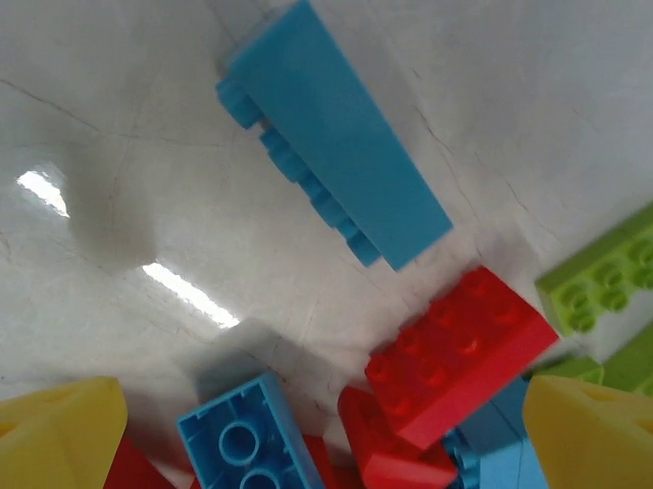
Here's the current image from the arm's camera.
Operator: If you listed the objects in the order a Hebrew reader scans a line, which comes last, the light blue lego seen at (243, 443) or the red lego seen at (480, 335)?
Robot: The light blue lego.
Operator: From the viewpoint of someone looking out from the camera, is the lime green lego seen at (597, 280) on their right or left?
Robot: Right.
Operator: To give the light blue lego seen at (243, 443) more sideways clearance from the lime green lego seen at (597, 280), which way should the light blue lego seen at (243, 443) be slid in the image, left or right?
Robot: Left.
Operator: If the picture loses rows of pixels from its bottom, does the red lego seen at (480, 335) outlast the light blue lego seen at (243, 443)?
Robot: Yes.
